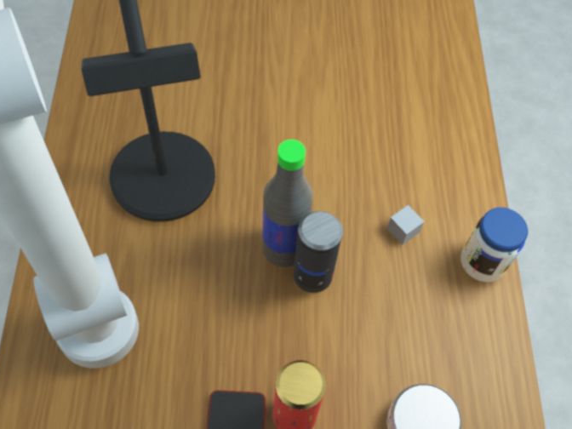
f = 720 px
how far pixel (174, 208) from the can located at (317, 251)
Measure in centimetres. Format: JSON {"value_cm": 24.3}
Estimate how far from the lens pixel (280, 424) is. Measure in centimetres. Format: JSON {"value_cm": 83.4}
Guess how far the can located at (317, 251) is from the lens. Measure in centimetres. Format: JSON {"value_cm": 84.6}
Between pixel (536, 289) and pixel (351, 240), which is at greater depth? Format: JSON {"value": "pixel (536, 289)"}
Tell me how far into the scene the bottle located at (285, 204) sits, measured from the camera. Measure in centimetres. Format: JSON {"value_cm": 84.2}
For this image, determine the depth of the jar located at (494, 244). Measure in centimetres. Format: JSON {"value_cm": 88.9}
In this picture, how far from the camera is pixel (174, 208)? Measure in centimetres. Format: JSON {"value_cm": 99.1}
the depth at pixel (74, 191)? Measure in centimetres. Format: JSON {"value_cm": 101.8}
